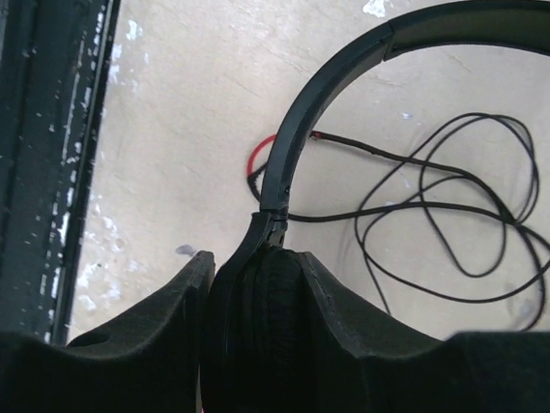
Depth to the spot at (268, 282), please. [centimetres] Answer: 13
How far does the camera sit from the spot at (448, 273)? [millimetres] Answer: 370
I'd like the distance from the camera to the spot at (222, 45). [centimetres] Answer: 30
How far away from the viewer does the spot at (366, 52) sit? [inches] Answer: 6
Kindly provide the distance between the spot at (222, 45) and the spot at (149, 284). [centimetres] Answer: 19
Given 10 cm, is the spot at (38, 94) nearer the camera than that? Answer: No.
